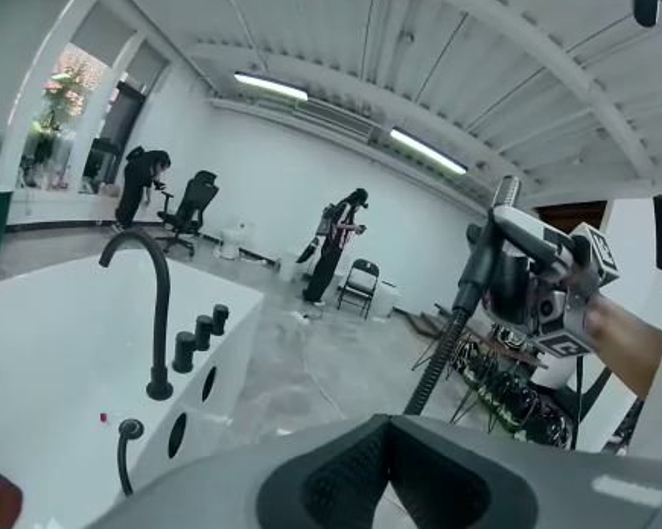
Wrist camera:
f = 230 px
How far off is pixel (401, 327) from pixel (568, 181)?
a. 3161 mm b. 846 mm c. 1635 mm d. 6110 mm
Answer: a
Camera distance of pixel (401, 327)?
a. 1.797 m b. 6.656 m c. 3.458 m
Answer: c
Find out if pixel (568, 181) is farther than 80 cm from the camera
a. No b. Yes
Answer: b
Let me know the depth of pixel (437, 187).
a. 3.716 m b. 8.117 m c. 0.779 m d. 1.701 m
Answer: a
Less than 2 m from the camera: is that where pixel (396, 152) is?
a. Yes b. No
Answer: b
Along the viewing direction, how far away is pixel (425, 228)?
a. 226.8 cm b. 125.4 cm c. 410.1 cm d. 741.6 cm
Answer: c
